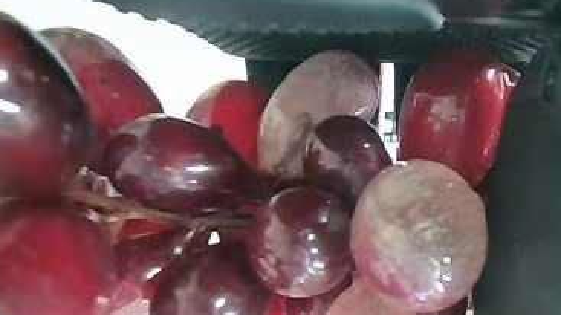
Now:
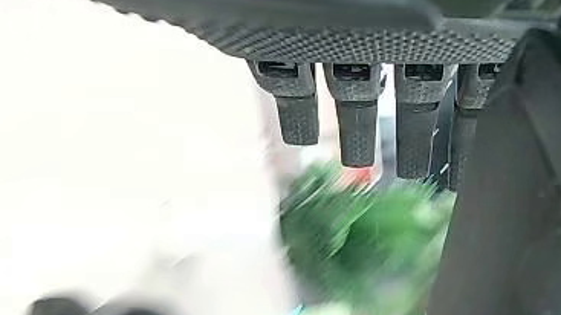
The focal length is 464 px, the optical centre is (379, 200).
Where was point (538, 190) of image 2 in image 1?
on the gripper
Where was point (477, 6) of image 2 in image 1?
on the gripper
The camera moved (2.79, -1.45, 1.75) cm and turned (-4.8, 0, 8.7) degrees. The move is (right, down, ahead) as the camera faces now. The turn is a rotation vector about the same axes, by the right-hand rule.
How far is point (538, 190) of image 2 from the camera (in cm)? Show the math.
Same point in image 1: it moves with the camera, so can't triangulate
Estimated depth: about 5.4 cm
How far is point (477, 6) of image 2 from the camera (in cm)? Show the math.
Same point in image 1: it moves with the camera, so can't triangulate
Estimated depth: about 5.5 cm
